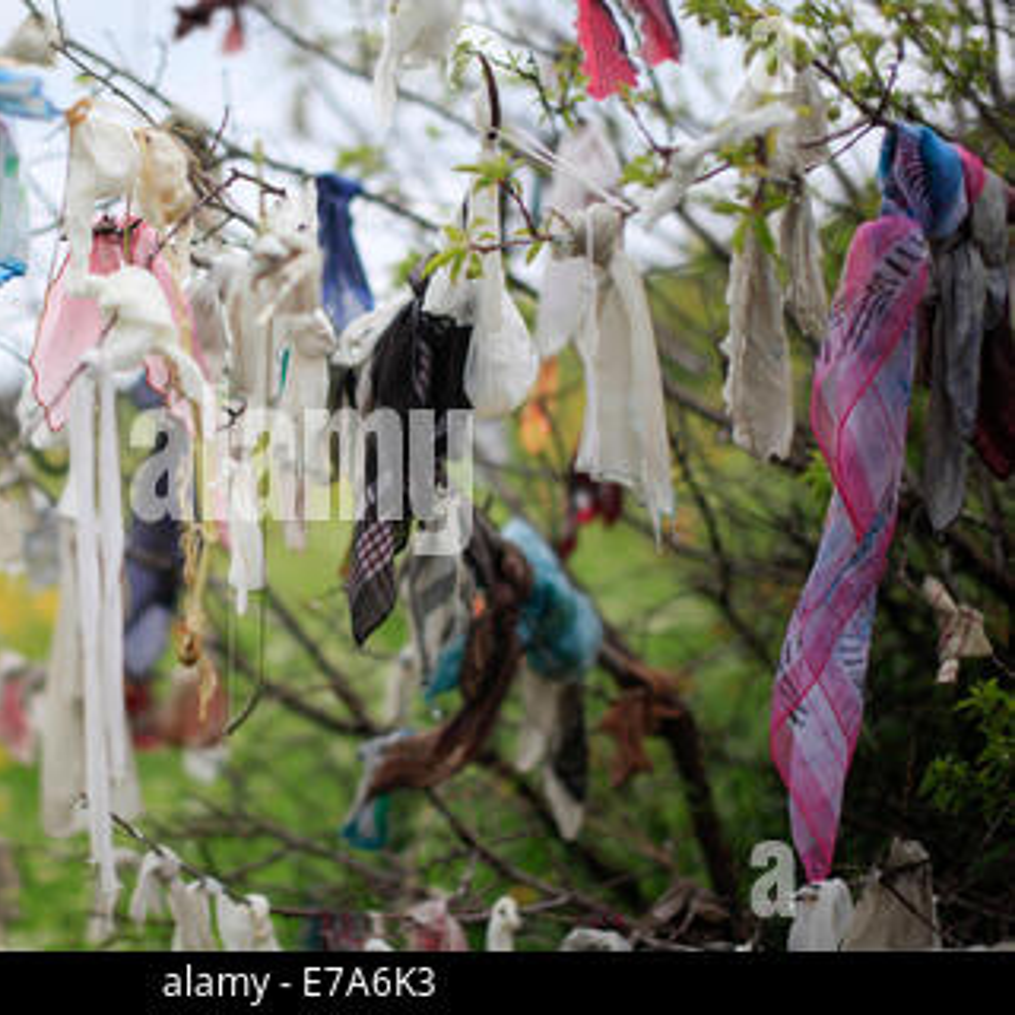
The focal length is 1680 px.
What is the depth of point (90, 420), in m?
1.349
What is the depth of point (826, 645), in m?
1.496
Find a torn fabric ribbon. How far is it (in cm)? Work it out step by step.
Location: (861, 483)
Endpoints: (810, 877), (911, 128)
Size in pixels = sqrt((911 - 810)^2 + (877 - 128)^2) = 756 px
Real size: about 65.0 cm
Distance from the camera = focal length * real size / size in pixels = 1680 * 65.0 / 756 = 144.4 cm
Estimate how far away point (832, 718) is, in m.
1.499
